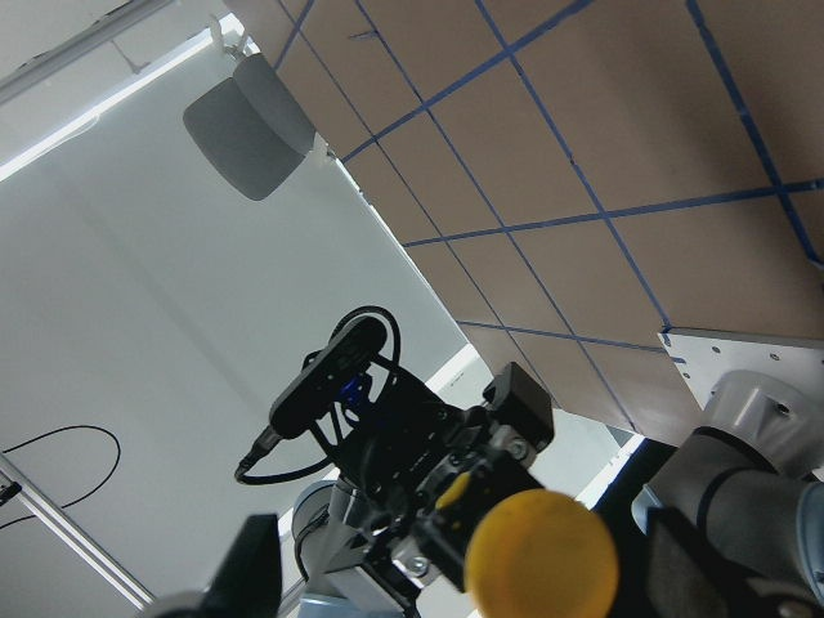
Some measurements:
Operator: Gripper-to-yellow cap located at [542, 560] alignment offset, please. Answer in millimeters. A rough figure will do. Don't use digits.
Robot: Twenty-eight millimetres right, twenty-three millimetres down
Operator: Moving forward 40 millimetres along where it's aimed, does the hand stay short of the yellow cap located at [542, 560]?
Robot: Nope
